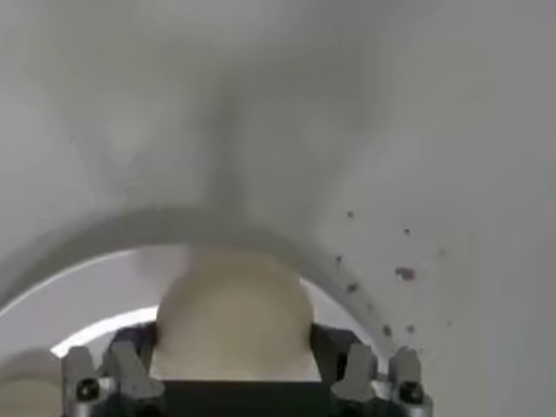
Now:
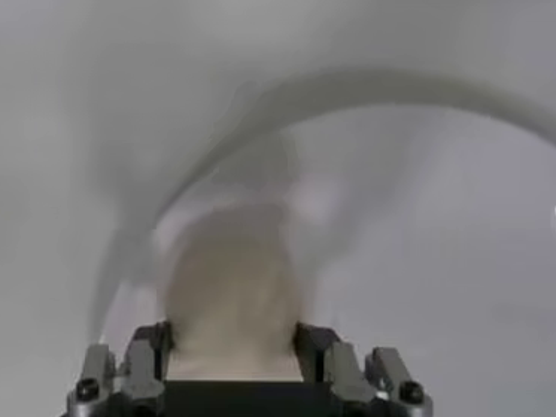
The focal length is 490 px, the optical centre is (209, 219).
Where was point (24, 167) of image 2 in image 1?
out of view
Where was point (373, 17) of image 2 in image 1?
[156, 160]
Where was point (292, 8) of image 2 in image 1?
[86, 154]
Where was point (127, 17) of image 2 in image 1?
out of view
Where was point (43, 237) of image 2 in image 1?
out of view
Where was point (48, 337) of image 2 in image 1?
out of view
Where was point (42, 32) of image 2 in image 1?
out of view
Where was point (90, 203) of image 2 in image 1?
out of view
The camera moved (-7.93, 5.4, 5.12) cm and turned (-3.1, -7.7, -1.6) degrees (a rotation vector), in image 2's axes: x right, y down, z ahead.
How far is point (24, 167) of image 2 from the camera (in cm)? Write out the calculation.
Same point in image 1: out of view, so can't triangulate
Estimated depth: about 26.2 cm
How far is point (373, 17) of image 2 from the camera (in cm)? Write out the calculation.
Same point in image 1: (156, 160)
Lens distortion: small
Corrected for the turn = (156, 160) rotated by (3.1, 7.7, 1.6) degrees = (224, 133)
Shift in x = 224 - 373 = -149 px
Pixels from centre = 224 - 209 = 15 px
Depth = (focal length * move right - pixels from centre * move ahead) / shift = (490 * (-7.93) - 15 * 5.12) / (-149) = (-3885.7 - 76.8) / (-149) = -3962.5 / (-149) = 26.6 cm
